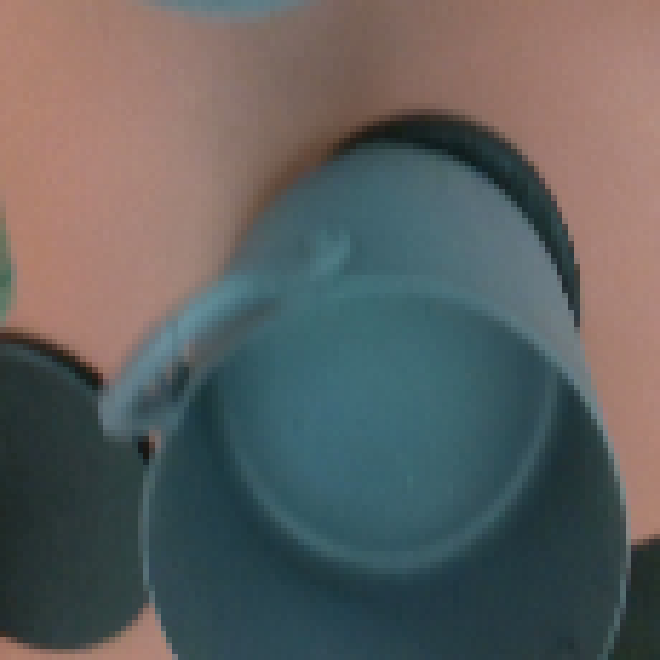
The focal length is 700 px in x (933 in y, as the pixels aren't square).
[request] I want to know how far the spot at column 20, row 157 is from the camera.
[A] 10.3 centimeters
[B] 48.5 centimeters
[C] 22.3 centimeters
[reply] [C] 22.3 centimeters
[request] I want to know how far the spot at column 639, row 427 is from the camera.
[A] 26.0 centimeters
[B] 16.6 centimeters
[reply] [A] 26.0 centimeters
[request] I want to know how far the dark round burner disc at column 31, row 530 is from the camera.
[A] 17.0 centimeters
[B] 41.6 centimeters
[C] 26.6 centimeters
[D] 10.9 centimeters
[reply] [C] 26.6 centimeters
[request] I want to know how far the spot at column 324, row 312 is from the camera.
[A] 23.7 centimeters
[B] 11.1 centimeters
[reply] [A] 23.7 centimeters
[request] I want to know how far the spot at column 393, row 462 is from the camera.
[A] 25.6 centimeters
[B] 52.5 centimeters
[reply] [A] 25.6 centimeters
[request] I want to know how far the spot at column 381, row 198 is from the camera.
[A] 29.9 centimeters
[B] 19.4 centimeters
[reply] [B] 19.4 centimeters
